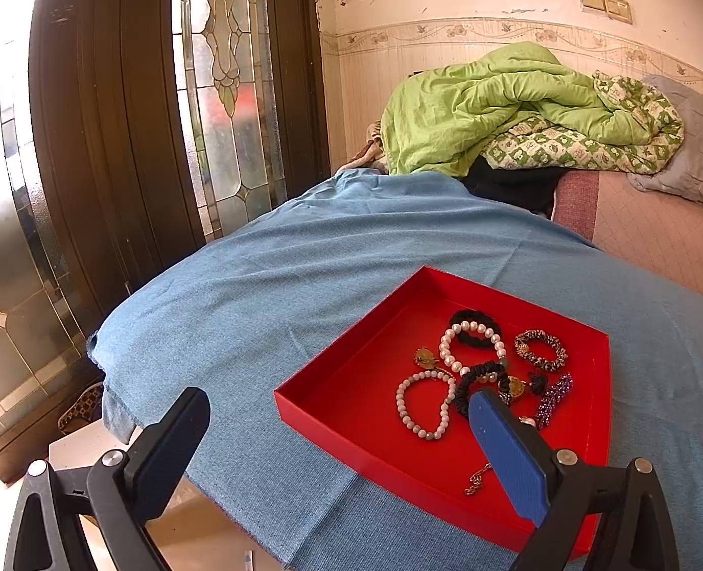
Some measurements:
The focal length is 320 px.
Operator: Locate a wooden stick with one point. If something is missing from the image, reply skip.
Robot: skip
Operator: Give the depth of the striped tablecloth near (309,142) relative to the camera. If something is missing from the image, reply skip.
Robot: skip
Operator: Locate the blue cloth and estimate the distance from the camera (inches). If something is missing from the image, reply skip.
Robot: (292,276), 15.9 inches
